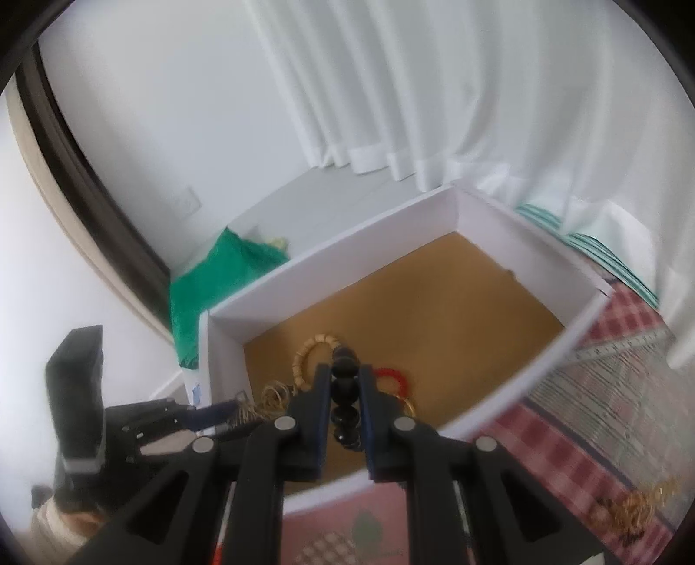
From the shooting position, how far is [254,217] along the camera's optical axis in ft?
2.635

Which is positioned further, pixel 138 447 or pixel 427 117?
pixel 427 117

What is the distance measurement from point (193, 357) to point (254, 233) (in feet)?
1.382

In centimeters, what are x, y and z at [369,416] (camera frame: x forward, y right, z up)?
(7.9, 0.8, -3.7)

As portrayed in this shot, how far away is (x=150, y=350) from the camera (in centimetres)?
106.4

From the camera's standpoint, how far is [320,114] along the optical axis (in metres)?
0.674

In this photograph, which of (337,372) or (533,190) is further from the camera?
(533,190)

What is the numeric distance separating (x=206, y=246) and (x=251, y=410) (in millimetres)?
766

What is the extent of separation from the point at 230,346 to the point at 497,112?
0.607 metres

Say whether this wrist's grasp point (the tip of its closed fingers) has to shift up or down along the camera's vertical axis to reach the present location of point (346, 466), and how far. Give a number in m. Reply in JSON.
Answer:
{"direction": "down", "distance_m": 0.158}

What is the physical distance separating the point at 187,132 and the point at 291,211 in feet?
1.466

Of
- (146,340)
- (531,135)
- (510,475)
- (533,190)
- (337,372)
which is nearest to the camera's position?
(510,475)

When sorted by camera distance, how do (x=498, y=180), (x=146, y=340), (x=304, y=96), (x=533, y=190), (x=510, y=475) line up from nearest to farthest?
(x=510, y=475), (x=533, y=190), (x=498, y=180), (x=304, y=96), (x=146, y=340)

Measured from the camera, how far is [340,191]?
716mm

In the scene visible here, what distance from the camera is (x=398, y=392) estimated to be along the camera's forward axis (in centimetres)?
31.1

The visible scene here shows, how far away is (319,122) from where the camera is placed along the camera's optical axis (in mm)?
720

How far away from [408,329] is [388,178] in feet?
1.642

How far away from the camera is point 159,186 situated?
0.645 m

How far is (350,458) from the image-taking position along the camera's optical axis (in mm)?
274

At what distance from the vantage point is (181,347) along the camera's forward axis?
469mm

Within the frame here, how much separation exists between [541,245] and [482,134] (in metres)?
0.257

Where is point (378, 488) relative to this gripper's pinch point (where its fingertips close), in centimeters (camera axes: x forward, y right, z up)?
(11.4, 3.8, -17.4)

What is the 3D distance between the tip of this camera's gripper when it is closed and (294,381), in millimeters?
256

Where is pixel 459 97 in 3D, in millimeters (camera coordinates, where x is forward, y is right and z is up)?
(347, 212, 370)

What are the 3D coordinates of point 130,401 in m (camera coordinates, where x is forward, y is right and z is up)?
(1.110, -1.253, -0.598)

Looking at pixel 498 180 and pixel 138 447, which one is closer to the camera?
pixel 138 447

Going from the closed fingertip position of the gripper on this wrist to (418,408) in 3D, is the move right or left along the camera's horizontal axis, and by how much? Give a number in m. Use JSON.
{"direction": "right", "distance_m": 0.088}
